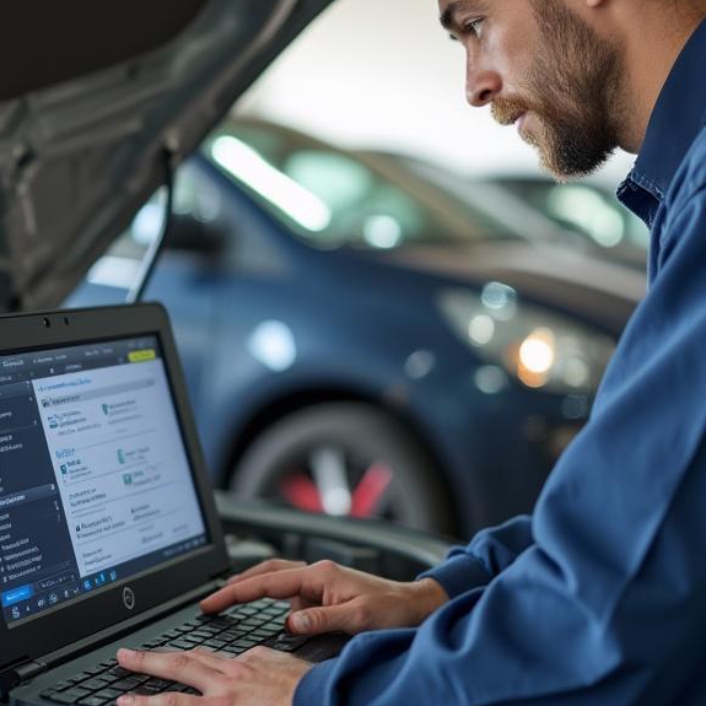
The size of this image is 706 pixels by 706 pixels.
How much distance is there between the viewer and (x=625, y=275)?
494 cm

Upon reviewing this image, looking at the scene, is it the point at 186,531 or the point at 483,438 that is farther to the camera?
the point at 483,438

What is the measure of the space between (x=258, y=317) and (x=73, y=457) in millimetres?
2756

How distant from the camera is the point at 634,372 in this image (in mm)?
1283

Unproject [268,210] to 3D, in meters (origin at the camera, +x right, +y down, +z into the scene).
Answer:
(-0.26, -0.44, 4.62)

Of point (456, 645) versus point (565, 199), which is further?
point (565, 199)

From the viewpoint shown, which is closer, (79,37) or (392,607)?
(392,607)

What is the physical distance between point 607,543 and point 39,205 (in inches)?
57.5

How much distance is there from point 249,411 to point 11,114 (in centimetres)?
232

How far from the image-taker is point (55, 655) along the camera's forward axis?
5.15 ft

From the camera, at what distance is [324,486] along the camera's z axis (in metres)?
4.41

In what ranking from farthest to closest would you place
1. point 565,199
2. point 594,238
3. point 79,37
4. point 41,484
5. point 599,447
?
point 565,199, point 594,238, point 79,37, point 41,484, point 599,447

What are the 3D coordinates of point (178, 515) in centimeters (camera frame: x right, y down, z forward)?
(-23, 21, 194)

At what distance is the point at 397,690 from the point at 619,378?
1.08 feet

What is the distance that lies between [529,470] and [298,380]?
2.46 feet

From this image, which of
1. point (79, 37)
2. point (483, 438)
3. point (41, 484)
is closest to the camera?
point (41, 484)

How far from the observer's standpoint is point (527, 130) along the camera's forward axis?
178 centimetres

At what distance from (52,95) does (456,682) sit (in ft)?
4.36

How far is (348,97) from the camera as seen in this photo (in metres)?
16.5

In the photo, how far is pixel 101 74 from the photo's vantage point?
229 cm

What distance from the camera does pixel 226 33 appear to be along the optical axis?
7.56ft

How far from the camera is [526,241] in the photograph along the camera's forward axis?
501 centimetres

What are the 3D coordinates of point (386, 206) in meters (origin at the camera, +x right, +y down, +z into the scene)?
(0.11, -0.48, 4.90)
